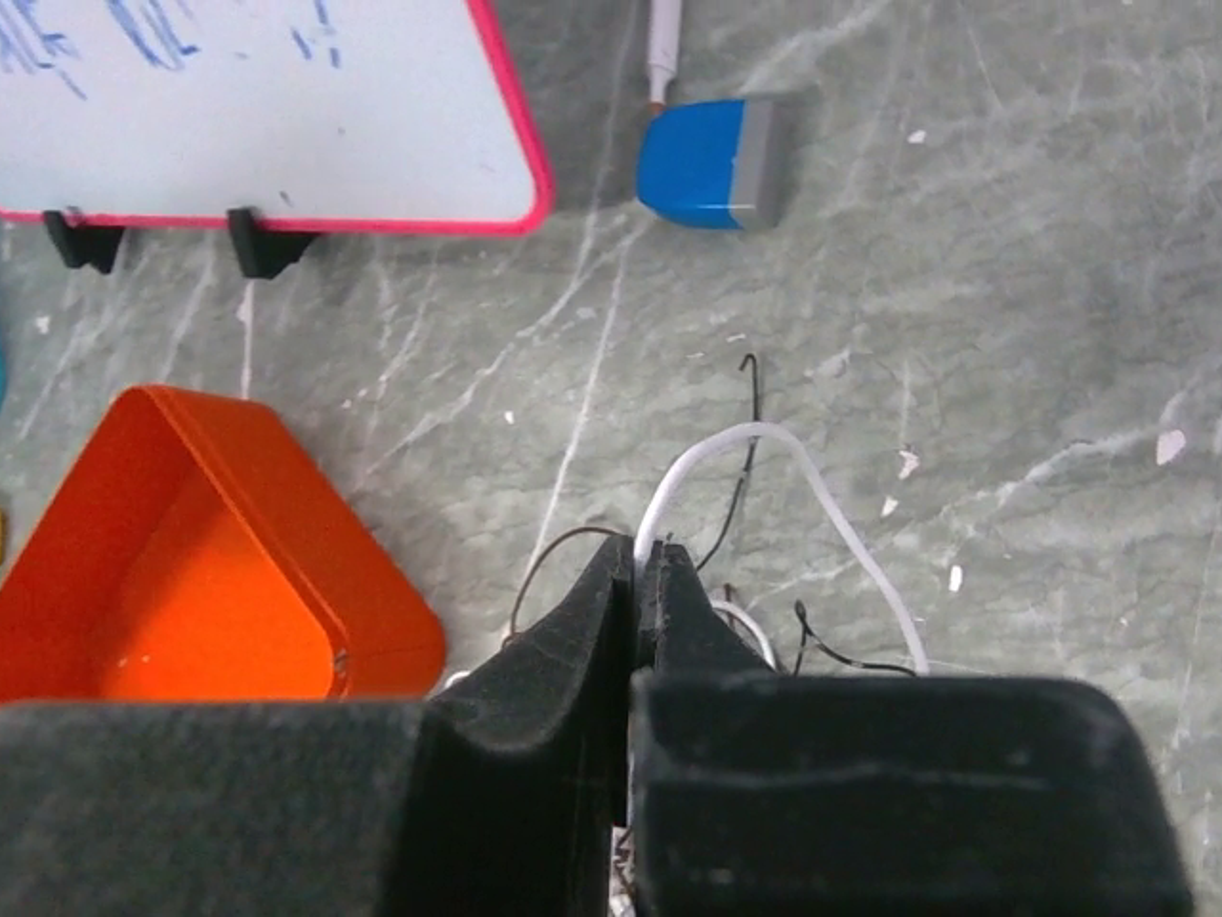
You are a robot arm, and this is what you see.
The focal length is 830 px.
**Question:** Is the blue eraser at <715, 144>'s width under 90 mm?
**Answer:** yes

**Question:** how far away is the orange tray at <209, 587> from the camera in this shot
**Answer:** 410 mm

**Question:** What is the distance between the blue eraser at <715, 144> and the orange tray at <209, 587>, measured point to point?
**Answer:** 325 mm

